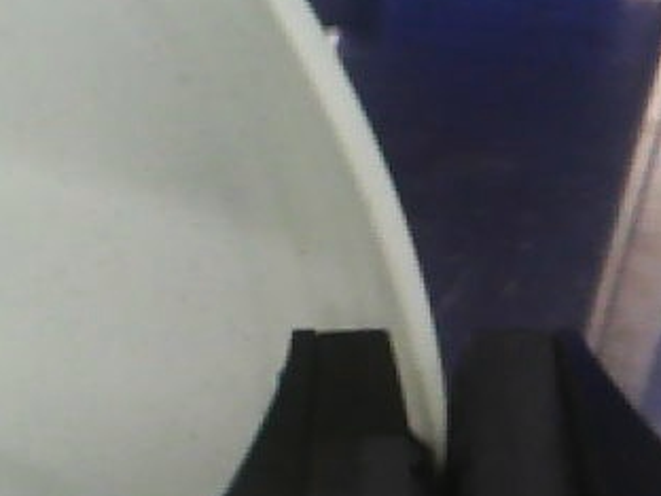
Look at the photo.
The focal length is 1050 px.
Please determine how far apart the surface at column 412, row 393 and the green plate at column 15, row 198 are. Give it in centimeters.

~7.0 centimeters

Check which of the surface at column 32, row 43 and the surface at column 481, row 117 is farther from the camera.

The surface at column 481, row 117.

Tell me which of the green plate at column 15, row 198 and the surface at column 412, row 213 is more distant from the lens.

That's the surface at column 412, row 213.

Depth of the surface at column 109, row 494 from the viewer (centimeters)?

Approximately 15.4 centimeters.

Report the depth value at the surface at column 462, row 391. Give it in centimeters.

Roughly 10.3 centimeters.

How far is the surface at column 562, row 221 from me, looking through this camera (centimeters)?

It's 51.5 centimeters away.

